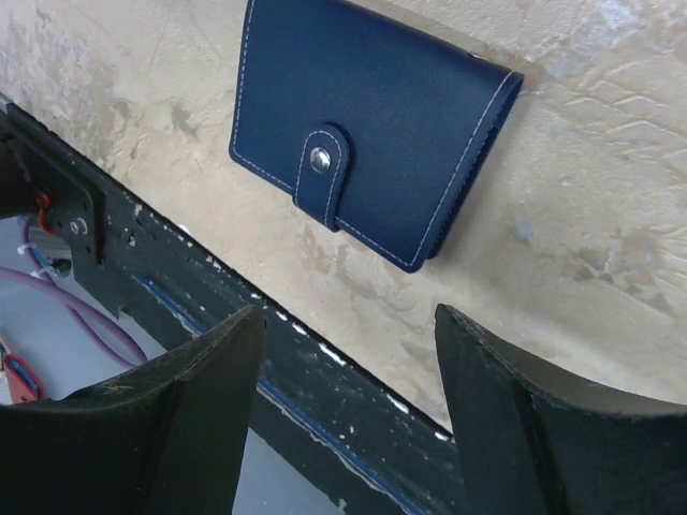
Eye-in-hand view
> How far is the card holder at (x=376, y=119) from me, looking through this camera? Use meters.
It's about 0.146 meters away.
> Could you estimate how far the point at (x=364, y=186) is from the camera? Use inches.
Maybe 6.2 inches.
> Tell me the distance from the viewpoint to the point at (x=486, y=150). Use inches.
Close to 5.4 inches.
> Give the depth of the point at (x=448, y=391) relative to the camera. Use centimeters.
13.0 centimeters or so.
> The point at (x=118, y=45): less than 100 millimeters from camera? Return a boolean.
false
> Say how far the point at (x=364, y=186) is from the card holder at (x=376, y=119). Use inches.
~1.0 inches
